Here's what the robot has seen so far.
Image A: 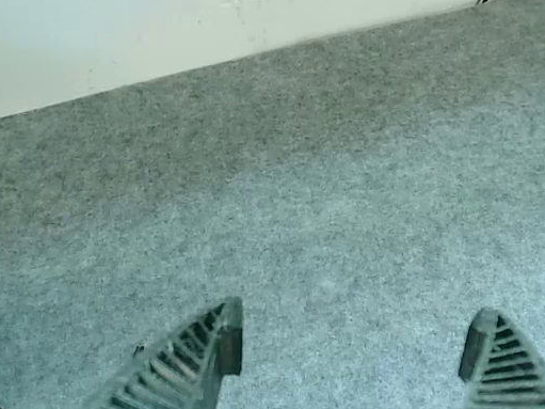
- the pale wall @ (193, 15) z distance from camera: 35.7 cm
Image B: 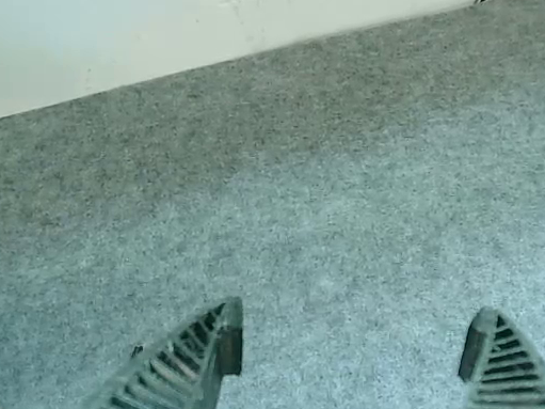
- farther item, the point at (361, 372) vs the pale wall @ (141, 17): The pale wall @ (141, 17)
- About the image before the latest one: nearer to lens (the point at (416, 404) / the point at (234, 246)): The point at (416, 404)
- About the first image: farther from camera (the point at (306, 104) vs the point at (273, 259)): The point at (306, 104)
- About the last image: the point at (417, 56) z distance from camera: 40.8 cm
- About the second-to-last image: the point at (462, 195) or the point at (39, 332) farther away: The point at (462, 195)
